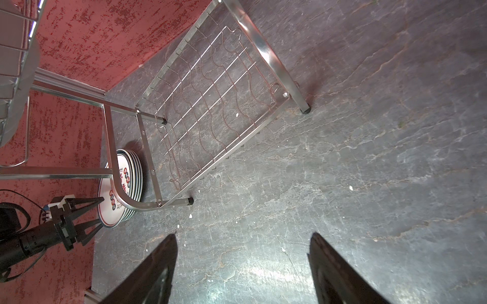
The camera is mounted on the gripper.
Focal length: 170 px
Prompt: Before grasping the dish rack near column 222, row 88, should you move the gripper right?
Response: No.

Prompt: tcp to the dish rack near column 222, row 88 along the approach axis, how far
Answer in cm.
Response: 34.7 cm along the approach axis.

